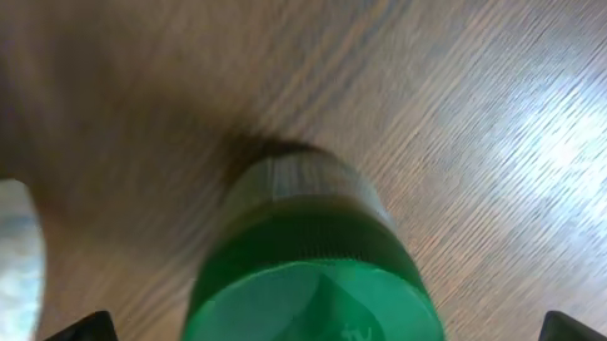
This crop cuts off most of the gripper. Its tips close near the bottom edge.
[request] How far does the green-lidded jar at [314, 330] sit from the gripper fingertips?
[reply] The green-lidded jar at [314, 330] is 4 mm away.
